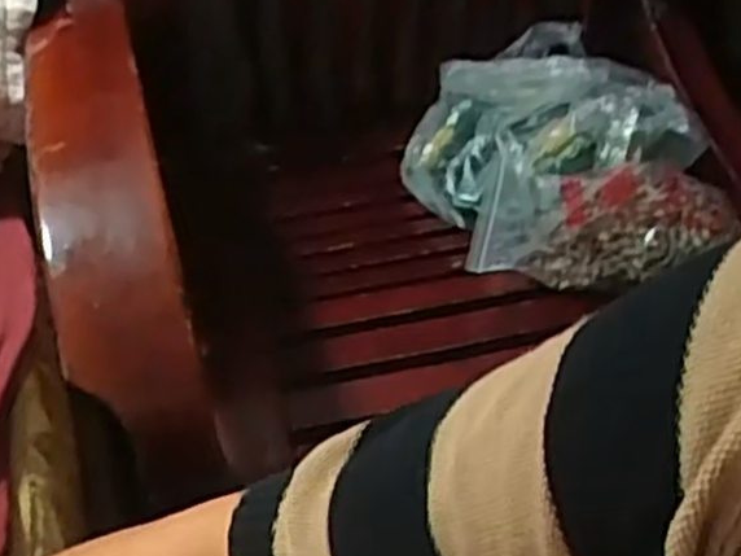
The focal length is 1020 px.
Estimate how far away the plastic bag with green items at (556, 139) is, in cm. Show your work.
Endpoints: (401, 178), (679, 98)
Real span ≈ 27.5 cm
Span in the image = √((679 - 401)² + (178 - 98)²) = 289 px
Distance from the camera = focal length · real span / span in the image = 1020 · 27.5 / 289 = 97.1 cm
